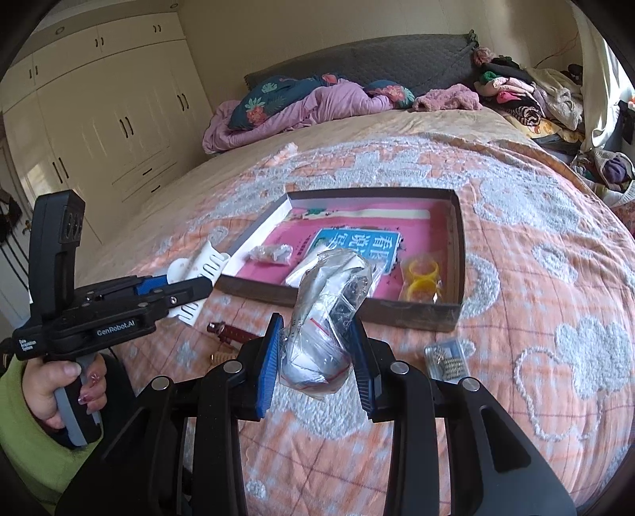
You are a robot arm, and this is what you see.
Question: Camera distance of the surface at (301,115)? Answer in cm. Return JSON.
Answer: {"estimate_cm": 136}

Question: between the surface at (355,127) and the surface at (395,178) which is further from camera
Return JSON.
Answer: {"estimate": "surface at (355,127)"}

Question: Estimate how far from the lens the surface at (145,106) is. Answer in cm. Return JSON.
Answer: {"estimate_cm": 162}

